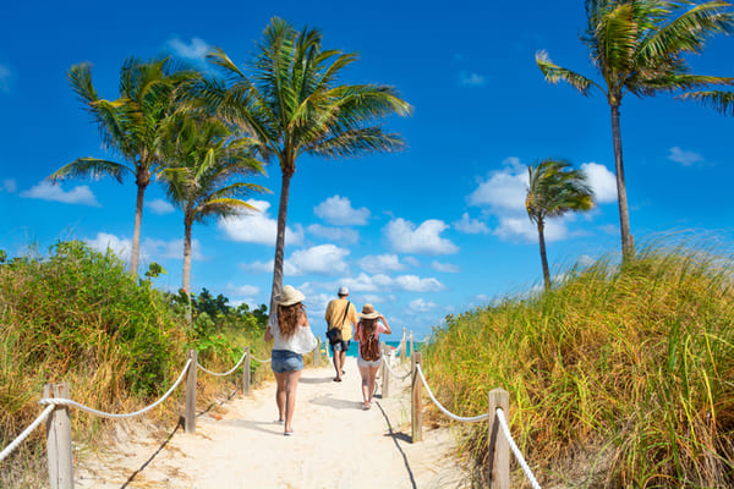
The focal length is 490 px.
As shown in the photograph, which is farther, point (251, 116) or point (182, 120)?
point (182, 120)

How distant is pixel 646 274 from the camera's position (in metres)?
5.60

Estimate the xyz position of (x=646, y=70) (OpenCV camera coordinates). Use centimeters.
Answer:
(911, -568, 1583)

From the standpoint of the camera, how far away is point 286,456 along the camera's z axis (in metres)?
5.61

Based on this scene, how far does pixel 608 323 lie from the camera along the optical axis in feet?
14.1

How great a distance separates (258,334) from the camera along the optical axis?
43.4 feet

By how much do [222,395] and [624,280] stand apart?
21.0 ft

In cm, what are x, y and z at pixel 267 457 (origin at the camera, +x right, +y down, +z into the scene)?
(-114, 244, 554)

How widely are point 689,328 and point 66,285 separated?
251 inches

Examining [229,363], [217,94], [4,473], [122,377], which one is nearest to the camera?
[4,473]

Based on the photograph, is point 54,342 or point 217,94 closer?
point 54,342

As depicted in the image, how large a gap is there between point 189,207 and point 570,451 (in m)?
21.6

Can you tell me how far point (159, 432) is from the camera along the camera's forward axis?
222 inches

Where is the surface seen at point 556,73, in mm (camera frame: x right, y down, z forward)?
(6924, -6251, 17797)

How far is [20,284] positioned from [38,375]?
145 centimetres

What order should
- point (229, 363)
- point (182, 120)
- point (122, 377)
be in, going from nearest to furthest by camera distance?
point (122, 377)
point (229, 363)
point (182, 120)

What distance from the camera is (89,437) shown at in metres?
4.70

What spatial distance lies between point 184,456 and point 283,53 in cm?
1212

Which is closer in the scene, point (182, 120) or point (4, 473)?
point (4, 473)

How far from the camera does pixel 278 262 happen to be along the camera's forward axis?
14.0 meters

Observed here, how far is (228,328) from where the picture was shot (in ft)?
40.5

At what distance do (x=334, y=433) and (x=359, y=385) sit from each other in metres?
4.50

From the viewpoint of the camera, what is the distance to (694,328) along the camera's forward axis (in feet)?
12.2
